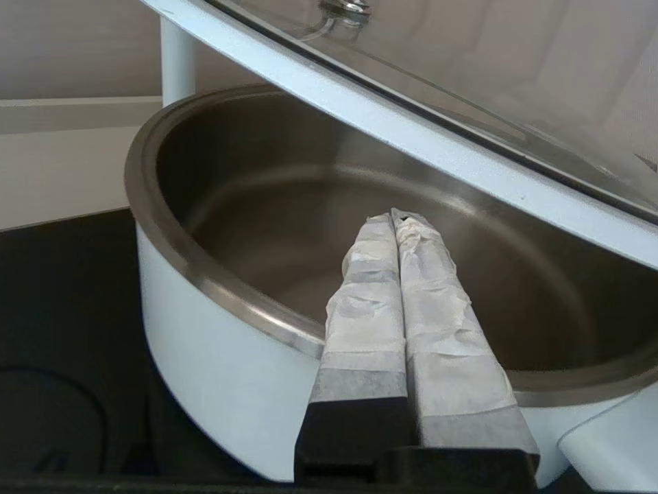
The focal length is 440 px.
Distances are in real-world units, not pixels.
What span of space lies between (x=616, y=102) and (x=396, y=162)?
19.5 centimetres

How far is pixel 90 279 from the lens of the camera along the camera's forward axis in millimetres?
304

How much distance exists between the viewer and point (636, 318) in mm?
232

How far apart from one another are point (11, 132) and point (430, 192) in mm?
413

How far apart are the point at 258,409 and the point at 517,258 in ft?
0.824

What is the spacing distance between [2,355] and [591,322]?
1.120 feet

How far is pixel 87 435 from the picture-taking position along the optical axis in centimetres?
21.8

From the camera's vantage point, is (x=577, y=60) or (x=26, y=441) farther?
(x=577, y=60)

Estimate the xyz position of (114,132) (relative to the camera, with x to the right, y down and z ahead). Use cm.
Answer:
(-23.1, -12.4, 49.4)

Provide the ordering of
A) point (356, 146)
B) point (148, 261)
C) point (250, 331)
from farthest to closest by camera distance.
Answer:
point (356, 146), point (148, 261), point (250, 331)

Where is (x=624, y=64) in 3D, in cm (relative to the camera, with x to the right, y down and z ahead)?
(24.8, -15.3, 35.1)

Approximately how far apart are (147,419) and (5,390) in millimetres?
72

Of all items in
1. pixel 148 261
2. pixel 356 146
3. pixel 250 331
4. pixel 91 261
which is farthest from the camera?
pixel 356 146

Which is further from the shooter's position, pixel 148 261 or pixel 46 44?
pixel 46 44

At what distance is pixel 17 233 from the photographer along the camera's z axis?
33.1 cm

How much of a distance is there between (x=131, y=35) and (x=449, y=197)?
40.1 cm

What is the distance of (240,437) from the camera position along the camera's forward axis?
7.93 inches

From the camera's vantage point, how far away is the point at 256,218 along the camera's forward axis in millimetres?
373

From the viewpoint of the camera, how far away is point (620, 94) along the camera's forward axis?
14.02 inches

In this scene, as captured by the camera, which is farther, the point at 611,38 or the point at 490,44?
the point at 490,44

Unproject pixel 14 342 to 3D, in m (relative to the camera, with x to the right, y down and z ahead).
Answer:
(-0.174, 0.053, 0.255)

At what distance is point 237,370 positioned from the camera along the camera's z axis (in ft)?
0.584

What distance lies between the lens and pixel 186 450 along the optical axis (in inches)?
8.57
